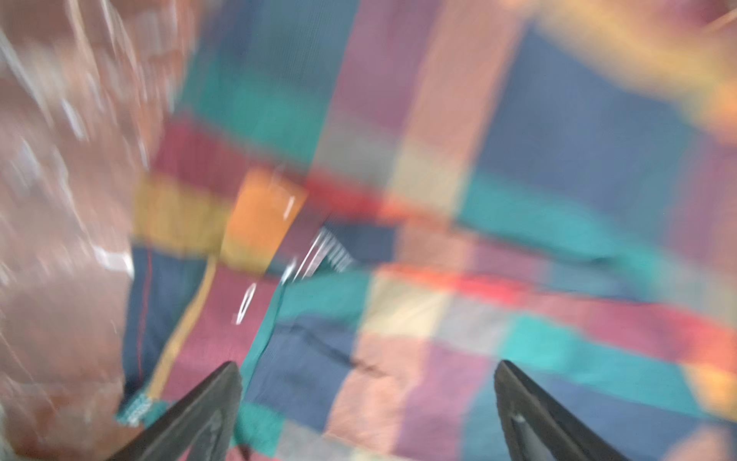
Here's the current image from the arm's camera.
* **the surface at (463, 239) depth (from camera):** 174 mm.
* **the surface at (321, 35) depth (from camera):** 156 mm.
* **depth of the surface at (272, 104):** 156 mm.
